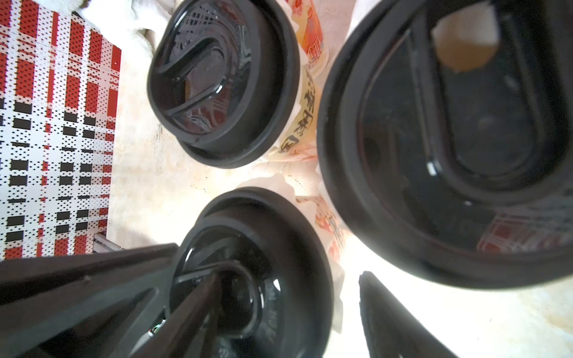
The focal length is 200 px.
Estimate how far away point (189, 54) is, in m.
0.104
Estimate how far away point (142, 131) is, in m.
0.432
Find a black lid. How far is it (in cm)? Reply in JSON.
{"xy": [223, 78], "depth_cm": 9.3}
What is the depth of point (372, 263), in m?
0.233
